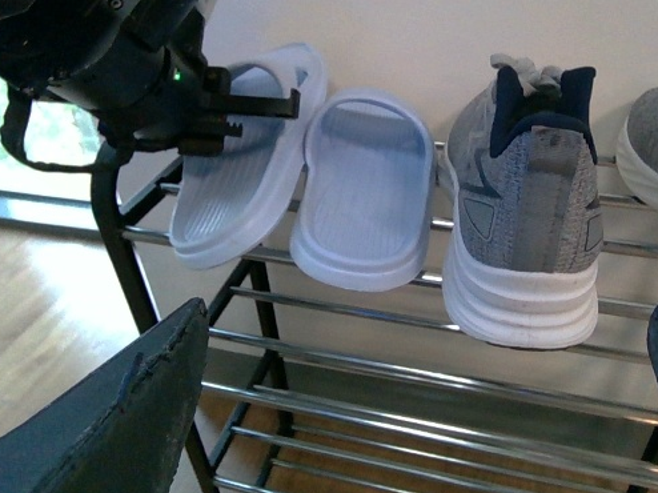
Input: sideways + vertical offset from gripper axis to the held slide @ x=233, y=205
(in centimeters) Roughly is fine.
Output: left 10; down 10
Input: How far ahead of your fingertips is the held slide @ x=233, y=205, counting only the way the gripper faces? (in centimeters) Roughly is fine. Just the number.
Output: 21
